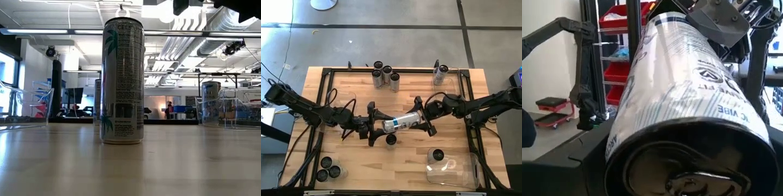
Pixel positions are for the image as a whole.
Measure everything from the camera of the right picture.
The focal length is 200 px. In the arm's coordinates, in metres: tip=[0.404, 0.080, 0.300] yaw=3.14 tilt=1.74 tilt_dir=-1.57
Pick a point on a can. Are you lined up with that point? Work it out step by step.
Can: pixel (689, 92)
Spot straight below the gripper: (680, 119)
Offset right in the picture ≈ -0.001 m
Offset up in the picture ≈ -0.036 m (as if seen from straight overhead; perspective puts the point's pixel above the landing spot)
Picture right, in the arm's axes = (cos(yaw), sin(yaw)) = (cos(3.14), sin(3.14)) = (-1.000, 0.002)
Picture up, in the arm's axes = (-sin(yaw), cos(yaw)) = (-0.002, -1.000)
Move = offset right × picture right + offset up × picture up = -0.001 × (-1.000, 0.002) + (-0.036) × (-0.002, -1.000) = (0.001, 0.036) m
Goal = tip + move = (0.404, 0.080) + (0.001, 0.036) = (0.405, 0.116) m
Length of the move = √(0.001² + 0.036²) = 0.036 m
Lined up (within 0.02 m)? 0.036 ≥ 0.02, so no
